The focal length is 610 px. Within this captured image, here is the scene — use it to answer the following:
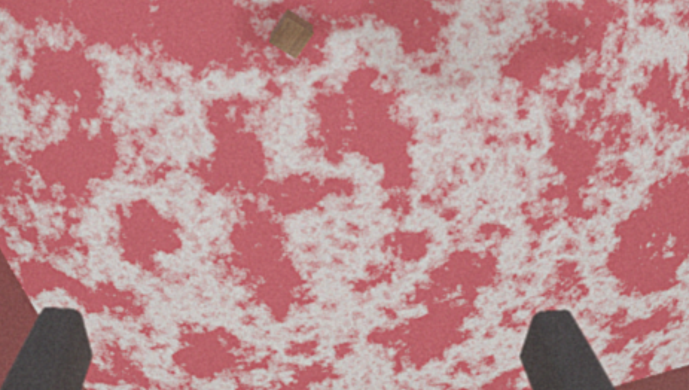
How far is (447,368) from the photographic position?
503 mm

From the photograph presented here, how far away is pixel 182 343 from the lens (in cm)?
46.8

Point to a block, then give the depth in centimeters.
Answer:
(290, 33), 32.5 centimeters

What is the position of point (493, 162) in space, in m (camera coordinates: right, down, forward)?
(0.099, -0.021, 0.398)

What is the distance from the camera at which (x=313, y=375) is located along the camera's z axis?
49.6 cm

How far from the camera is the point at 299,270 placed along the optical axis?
0.435 m

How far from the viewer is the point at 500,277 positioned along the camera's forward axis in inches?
17.79

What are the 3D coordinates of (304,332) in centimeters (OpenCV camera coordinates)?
(-3.1, 10.7, 46.9)

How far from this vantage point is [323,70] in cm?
35.7

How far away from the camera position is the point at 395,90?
1.202ft

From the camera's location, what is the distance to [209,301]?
0.446 metres
